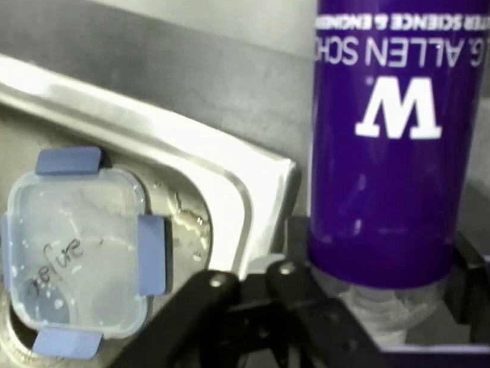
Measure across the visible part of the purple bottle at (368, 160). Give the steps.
Real size ≈ 4.7 cm
Edges: (311, 159), (467, 164)
Apparent size = sqrt((467 - 311)^2 + (164 - 159)^2) = 156 px
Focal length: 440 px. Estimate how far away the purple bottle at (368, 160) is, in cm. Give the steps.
Depth = focal length * real size / apparent size = 440 * 4.7 / 156 = 13.3 cm
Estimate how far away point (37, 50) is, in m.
0.331
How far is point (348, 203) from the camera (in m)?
0.130
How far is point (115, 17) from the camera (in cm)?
31.1
